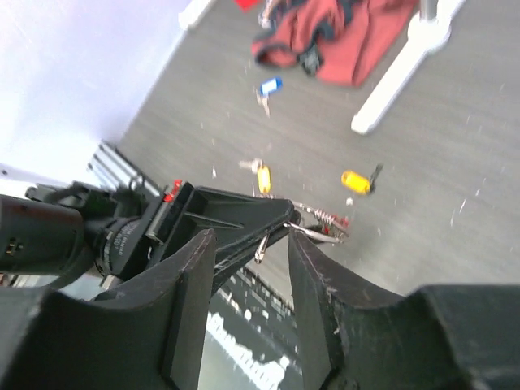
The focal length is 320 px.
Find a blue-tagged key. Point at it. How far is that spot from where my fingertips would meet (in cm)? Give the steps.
Where the fingertips would meet: at (250, 236), depth ≈ 14.9 cm
Blue-tagged key: at (273, 84), depth ≈ 62.2 cm
Ahead = object depth − fingertip depth = 62.2 − 14.9 = 47.3 cm
Right of the fingertips ≈ 3.7 cm
Down from the fingertips ≈ -24.0 cm
Total distance = √(ahead² + right² + down²) = √(47.3² + 3.7² + (-24.0)²) = 53.2 cm
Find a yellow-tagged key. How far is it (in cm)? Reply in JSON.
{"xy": [264, 174], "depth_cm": 58.7}
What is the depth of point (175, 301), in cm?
7.5
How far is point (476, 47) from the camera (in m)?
0.47
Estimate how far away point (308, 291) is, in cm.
8.8
